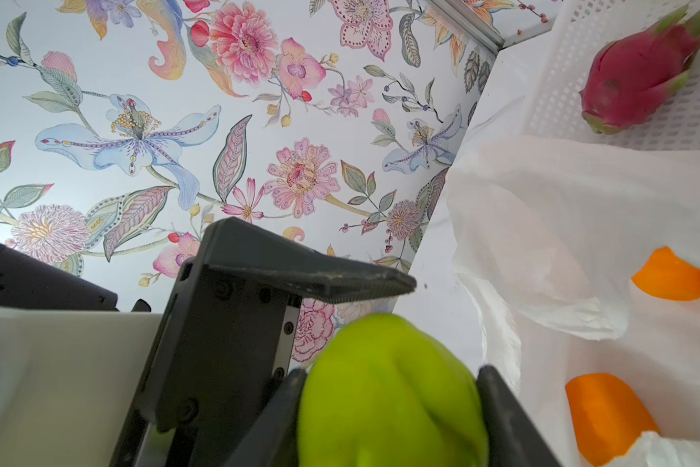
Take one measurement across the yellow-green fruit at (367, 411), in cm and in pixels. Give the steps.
True size ≈ 4.3 cm
Opposite edges: (298, 411), (480, 411)
Size in pixels = 480 - 298 = 182 px
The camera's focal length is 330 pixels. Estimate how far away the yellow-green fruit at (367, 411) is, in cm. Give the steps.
Distance = focal length · true size / size in pixels = 330 · 4.3 / 182 = 7.8 cm
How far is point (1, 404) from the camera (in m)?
0.094
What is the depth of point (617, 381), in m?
0.298
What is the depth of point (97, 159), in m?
0.550
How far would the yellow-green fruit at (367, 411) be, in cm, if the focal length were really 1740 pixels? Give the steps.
Distance = focal length · true size / size in pixels = 1740 · 4.3 / 182 = 41.1 cm
